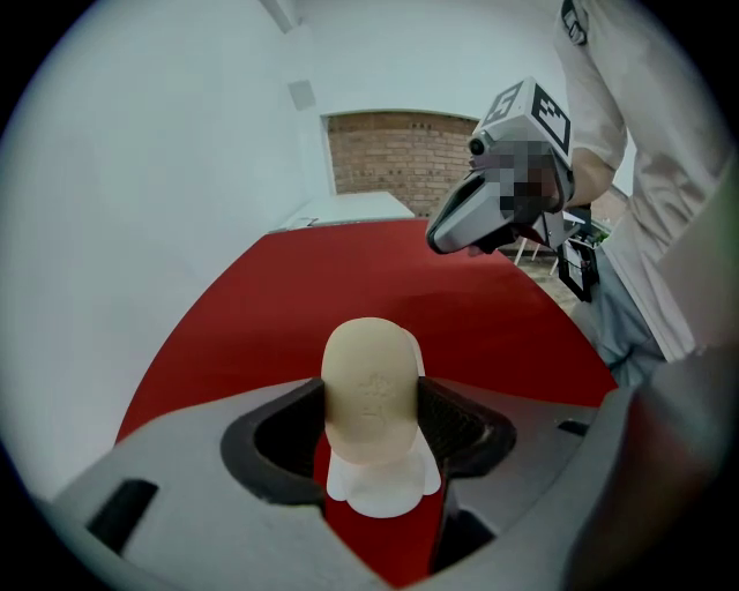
pixel (499, 314) depth (from camera):
9.4 inches
est. distance pixel (499, 314) to pixel (240, 255):
27.5 inches
pixel (499, 344) depth (from camera):
7.8 inches
estimated depth of pixel (240, 255):
19.4 inches
which nearer pixel (269, 346) vs pixel (515, 378):
Pixel (515, 378)
pixel (300, 371) depth estimate:
7.7 inches
line length pixel (331, 306) to pixel (300, 371):
4.6 inches
pixel (331, 306) camera depth:
11.2 inches
